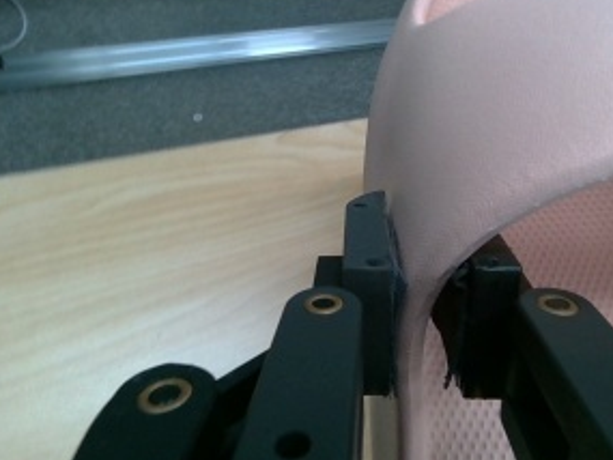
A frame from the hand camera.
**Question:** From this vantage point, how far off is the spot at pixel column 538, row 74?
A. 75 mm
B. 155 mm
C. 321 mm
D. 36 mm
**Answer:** A.

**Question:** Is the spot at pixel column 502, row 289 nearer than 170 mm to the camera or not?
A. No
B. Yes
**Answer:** B.

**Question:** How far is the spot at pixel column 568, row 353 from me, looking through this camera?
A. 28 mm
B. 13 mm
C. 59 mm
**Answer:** C.

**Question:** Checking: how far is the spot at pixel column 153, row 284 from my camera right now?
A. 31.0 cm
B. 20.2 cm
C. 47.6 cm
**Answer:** A.

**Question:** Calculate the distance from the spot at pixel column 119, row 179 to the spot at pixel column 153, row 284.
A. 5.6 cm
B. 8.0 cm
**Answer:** B.

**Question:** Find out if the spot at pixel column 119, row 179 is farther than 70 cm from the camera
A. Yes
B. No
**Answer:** B.

